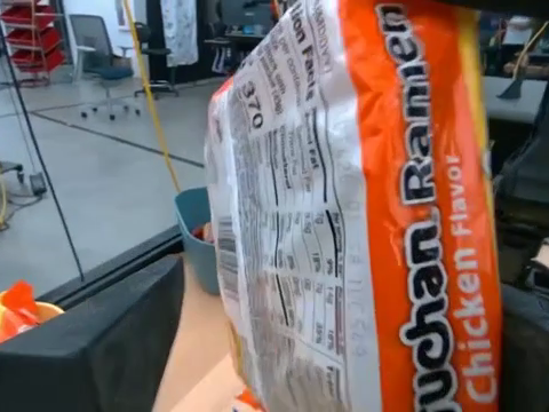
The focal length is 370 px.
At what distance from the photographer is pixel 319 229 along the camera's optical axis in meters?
0.073

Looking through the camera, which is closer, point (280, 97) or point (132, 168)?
point (280, 97)

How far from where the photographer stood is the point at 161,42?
4.645 metres

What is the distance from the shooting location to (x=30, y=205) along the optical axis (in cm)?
239.8

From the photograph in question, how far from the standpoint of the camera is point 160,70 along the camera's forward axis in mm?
4935

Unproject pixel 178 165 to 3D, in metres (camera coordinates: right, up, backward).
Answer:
(-0.850, 0.360, -3.269)

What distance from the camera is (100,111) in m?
4.507

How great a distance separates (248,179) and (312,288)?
0.140 ft

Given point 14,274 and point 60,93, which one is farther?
point 60,93

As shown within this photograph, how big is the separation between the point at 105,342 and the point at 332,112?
0.058m

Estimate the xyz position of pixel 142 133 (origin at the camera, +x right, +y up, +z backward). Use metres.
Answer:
(-1.443, 0.792, -4.000)

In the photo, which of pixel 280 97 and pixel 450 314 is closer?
pixel 450 314

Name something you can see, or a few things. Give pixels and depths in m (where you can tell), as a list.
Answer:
- orange packet (364, 218): 0.063 m
- teal bin (195, 234)

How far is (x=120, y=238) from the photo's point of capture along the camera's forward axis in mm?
2100

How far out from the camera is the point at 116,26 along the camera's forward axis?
4.242 metres

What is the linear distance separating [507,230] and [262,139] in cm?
42.5

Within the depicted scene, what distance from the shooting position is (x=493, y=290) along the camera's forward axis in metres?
0.063
